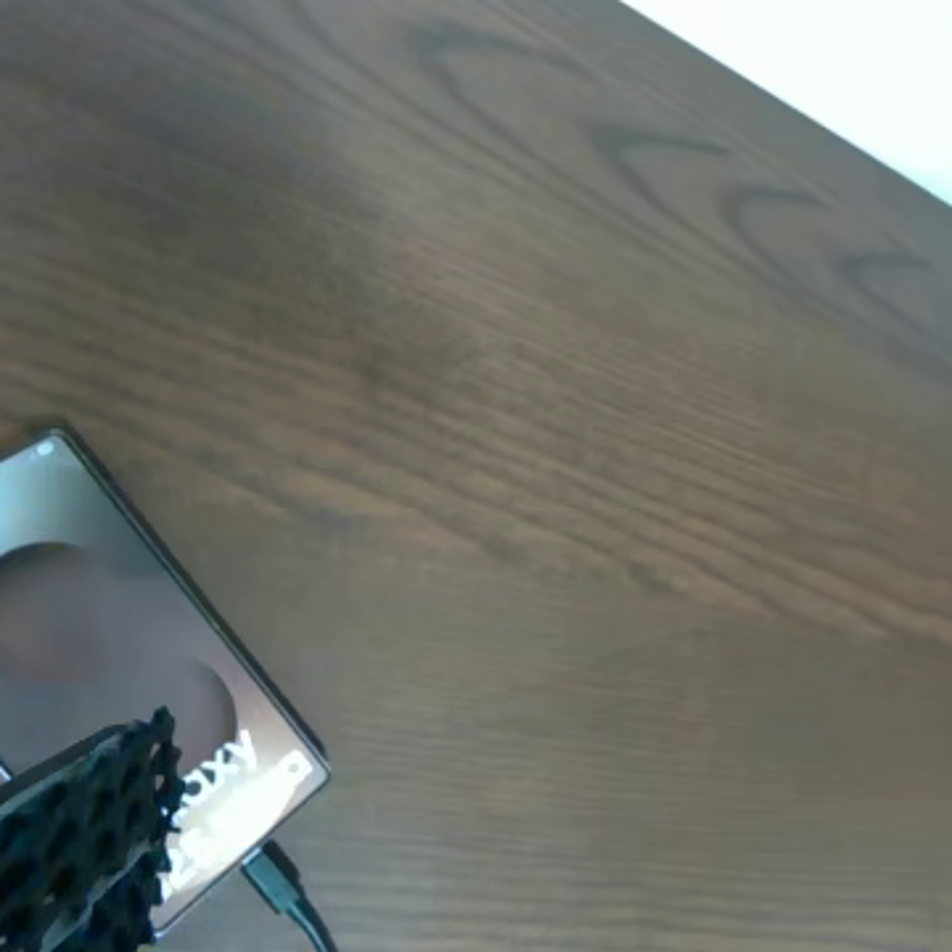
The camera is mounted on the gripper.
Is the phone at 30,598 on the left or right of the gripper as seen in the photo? left
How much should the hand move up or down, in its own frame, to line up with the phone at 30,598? Down: 9.0 centimeters.
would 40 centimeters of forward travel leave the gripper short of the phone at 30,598 No.
